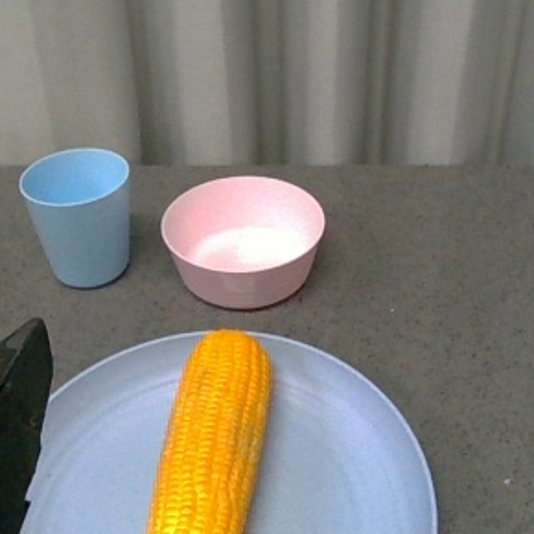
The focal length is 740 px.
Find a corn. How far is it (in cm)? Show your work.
Location: (210, 457)
Edge pixels: (161, 460), (255, 480)
Size in the image = √((255 − 161)² + (480 − 460)²) = 96 px
Real size ≈ 4.8 cm
Depth = focal length × real size / size in the image = 740 × 4.8 / 96 = 37.0 cm
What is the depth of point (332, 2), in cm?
63.5
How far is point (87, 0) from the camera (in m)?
0.63
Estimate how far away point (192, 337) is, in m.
0.46
